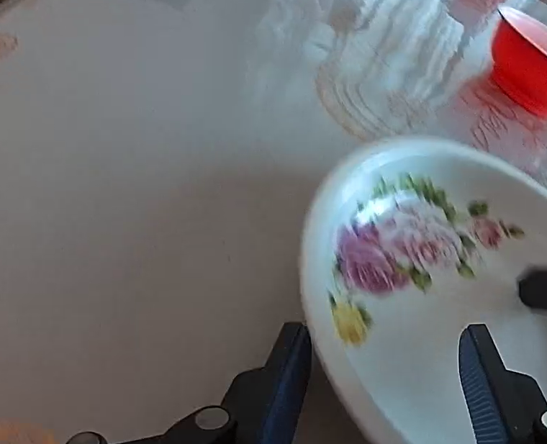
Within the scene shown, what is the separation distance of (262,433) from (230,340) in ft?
0.179

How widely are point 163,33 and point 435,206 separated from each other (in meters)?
0.171

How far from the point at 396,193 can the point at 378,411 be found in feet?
0.313

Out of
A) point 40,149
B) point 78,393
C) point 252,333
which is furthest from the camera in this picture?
point 40,149

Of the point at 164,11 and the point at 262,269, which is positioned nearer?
the point at 262,269

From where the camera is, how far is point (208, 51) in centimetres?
22.4

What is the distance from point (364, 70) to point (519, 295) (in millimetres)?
164

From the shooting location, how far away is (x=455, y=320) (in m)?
0.148

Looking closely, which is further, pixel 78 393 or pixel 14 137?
pixel 14 137

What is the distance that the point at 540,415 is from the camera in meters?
0.066

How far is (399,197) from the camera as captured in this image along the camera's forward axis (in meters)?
0.167

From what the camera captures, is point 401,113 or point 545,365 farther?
point 401,113

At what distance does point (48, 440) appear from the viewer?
98 mm

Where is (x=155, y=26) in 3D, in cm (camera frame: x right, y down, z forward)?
(-7.2, -10.7, 22.7)

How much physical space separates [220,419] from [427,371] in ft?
0.268

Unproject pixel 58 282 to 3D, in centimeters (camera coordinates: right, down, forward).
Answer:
(-6.9, 1.8, 12.8)

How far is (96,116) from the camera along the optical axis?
0.174 meters

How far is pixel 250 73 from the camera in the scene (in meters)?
0.220

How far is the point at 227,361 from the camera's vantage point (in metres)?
0.126

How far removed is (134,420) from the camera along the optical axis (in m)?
0.109

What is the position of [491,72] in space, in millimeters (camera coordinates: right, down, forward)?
(178, -128, 324)

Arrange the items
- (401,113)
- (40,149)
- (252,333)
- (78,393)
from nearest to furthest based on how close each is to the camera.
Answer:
(78,393) < (252,333) < (40,149) < (401,113)

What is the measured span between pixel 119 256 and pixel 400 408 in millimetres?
100
